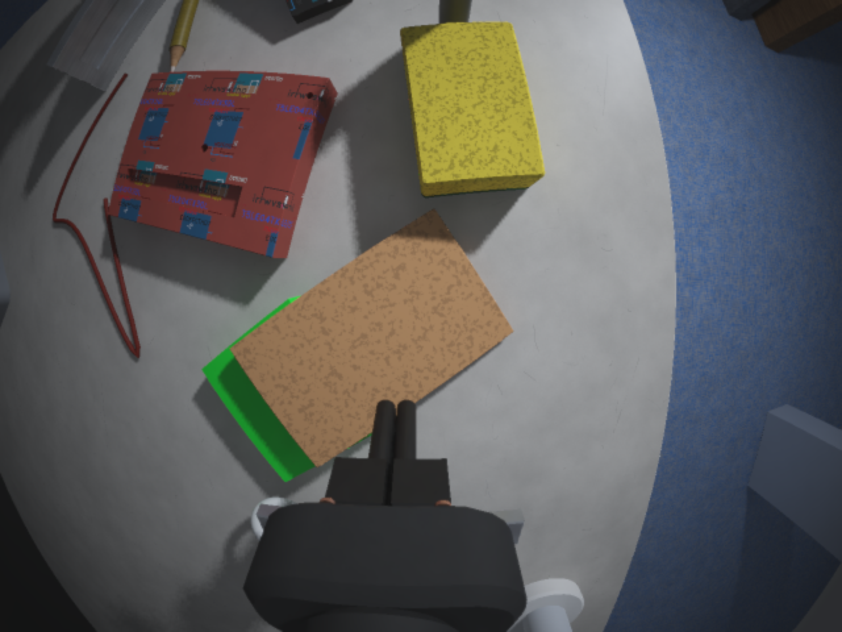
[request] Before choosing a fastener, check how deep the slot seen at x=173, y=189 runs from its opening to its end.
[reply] 6 mm
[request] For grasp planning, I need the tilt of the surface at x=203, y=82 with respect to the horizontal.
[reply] 0°
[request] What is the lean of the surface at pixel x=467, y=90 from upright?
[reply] 90°
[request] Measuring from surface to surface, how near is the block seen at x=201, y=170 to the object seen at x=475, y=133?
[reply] 50 mm
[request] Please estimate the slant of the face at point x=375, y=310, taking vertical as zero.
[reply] 78°
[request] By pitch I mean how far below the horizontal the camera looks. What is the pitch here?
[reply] 82°
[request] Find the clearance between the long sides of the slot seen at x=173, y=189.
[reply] 21 mm
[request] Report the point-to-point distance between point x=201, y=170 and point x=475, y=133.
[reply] 185 mm
